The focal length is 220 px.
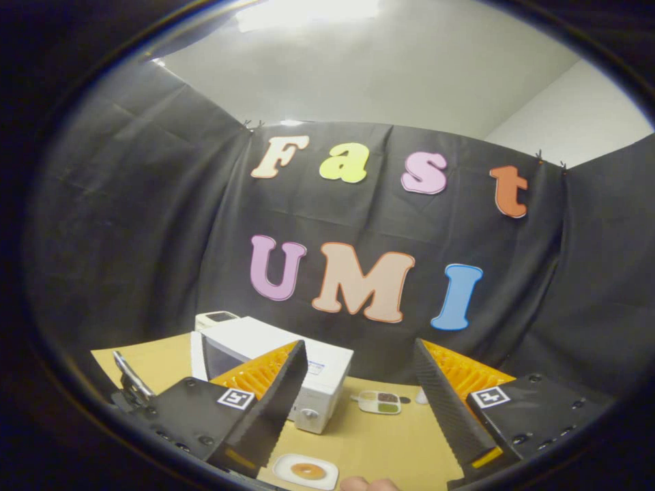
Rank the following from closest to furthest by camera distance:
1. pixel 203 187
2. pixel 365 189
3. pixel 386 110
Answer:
1. pixel 365 189
2. pixel 203 187
3. pixel 386 110

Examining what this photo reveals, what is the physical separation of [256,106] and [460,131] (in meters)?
2.41

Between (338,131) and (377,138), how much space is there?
0.699ft

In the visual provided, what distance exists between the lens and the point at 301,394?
0.39 meters

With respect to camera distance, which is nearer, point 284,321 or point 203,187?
point 284,321

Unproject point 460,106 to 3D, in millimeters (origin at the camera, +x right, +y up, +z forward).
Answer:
(1202, 1572, 1434)

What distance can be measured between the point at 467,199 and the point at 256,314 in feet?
3.55

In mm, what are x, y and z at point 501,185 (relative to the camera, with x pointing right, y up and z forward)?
(739, 308, 700)

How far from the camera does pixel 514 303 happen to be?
630 mm

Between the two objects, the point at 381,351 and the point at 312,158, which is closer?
the point at 381,351

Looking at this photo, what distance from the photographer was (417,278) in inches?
30.89

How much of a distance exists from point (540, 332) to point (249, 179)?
5.268 ft

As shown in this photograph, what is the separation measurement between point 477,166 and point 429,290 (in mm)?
671

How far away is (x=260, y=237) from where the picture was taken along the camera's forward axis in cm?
94.9

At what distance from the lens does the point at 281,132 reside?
105.5 centimetres

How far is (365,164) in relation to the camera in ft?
2.99

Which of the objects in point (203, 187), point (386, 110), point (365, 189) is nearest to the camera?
point (365, 189)

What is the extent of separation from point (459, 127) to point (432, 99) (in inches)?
19.56

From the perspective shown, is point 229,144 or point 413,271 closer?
point 413,271

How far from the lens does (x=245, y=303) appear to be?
94.0 centimetres

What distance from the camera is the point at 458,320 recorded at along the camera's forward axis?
717 millimetres

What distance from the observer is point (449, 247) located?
2.491ft

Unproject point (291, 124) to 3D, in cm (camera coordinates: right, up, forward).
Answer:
(-23.0, 76.6, 105.4)
